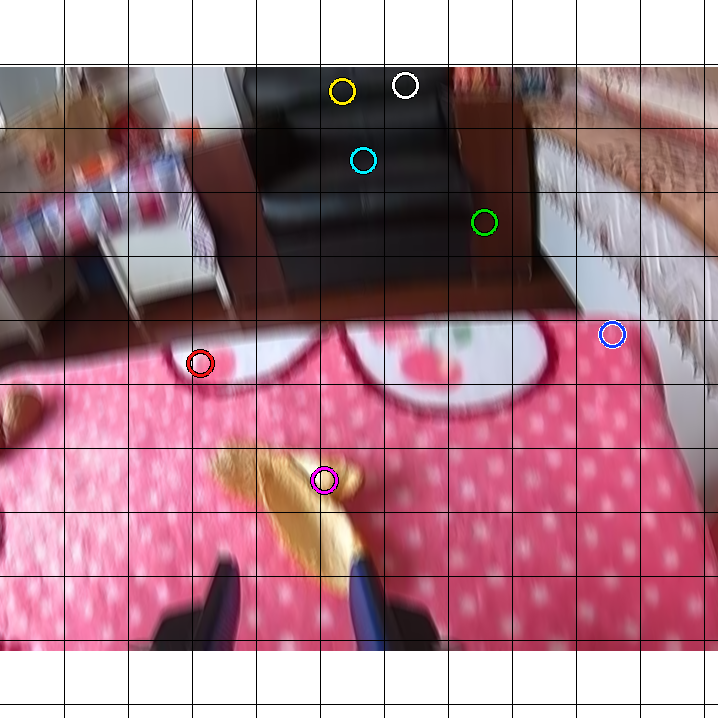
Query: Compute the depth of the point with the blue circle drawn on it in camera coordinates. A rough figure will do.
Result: 0.25 m
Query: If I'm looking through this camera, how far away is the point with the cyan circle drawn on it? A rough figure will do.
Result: 1.32 m
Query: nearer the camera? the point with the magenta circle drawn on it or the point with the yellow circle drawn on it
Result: the point with the magenta circle drawn on it
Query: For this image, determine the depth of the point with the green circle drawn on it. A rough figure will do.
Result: 1.23 m
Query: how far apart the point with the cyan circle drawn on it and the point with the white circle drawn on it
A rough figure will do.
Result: 0.42 m
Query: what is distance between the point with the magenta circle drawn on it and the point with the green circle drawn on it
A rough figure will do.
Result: 1.17 m
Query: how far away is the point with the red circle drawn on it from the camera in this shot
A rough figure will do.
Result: 0.29 m
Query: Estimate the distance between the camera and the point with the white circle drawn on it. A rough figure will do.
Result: 1.44 m
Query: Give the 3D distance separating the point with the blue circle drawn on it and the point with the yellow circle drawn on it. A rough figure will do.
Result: 1.56 m
